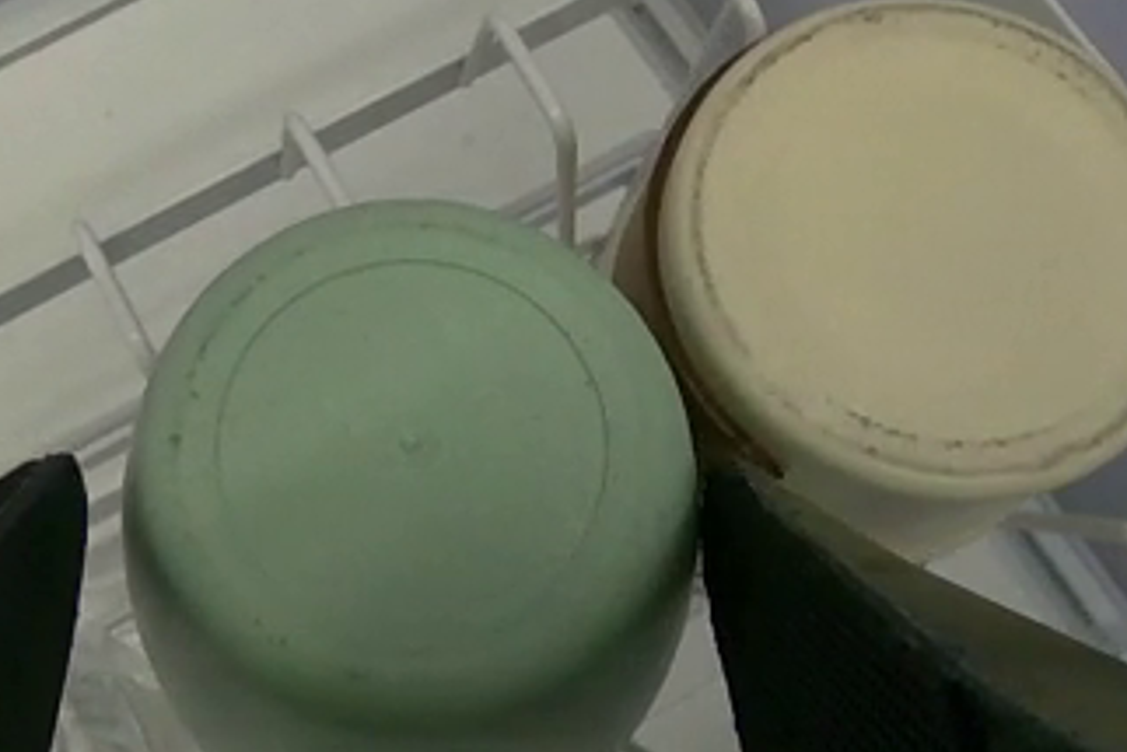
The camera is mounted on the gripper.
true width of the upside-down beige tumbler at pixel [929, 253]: 6.4 centimeters
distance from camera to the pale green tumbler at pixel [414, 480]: 13.3 centimeters
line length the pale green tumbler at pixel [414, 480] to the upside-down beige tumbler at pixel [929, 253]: 7.4 centimeters
